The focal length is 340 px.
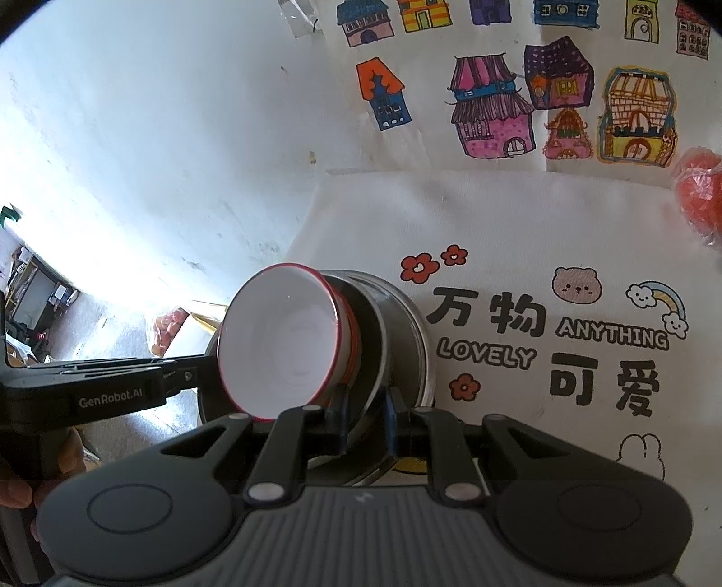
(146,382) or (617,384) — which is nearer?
(146,382)

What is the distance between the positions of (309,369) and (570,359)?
0.159m

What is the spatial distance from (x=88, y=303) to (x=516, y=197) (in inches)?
132.57

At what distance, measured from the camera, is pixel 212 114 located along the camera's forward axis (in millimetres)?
343

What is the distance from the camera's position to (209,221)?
0.578 m

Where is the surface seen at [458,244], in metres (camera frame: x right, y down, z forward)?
(0.076, -0.057, 0.262)

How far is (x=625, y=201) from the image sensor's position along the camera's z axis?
21.9 centimetres

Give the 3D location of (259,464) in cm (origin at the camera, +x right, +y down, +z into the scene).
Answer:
(-2.3, 3.2, 6.4)

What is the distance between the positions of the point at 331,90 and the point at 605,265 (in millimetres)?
294

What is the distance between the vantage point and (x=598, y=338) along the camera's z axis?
18.0 centimetres

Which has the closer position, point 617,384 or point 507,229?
point 617,384

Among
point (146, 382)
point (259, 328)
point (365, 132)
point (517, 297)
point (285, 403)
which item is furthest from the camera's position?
point (365, 132)

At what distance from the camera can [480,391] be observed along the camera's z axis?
196 millimetres

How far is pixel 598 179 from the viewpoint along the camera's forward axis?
0.241 meters

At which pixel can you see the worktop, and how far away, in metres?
[518,216], 0.254 metres

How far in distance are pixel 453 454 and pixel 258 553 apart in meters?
0.048

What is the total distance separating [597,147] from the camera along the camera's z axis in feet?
0.722

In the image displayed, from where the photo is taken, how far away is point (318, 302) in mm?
170
